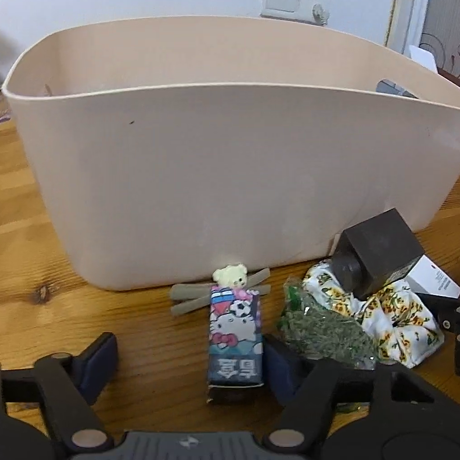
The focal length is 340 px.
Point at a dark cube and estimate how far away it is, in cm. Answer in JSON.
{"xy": [380, 250], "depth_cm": 16.0}
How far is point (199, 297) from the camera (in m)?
0.180
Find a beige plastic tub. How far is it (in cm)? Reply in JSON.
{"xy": [234, 160], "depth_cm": 12.6}
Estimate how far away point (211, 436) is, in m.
0.061
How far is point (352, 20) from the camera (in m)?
0.595
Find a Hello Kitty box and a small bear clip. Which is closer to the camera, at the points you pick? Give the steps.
Hello Kitty box: at (236, 340), depth ≈ 14.8 cm
Small bear clip: at (230, 278), depth ≈ 17.5 cm
Depths: 14.8 < 17.5
Closer: Hello Kitty box
